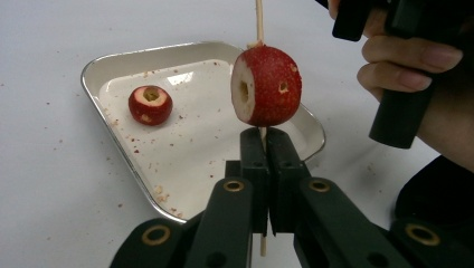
Based on the image, is the red cored fruit at pixel 150,102 more than 1 cm across? Answer: Yep.
Horizontally speaking, does the red cored fruit at pixel 150,102 need to move left or right to be in the middle of the image? Answer: right
Moving the metal tray at pixel 177,153 toward the red cored fruit at pixel 150,102: up or down, as seen in the picture? Answer: up
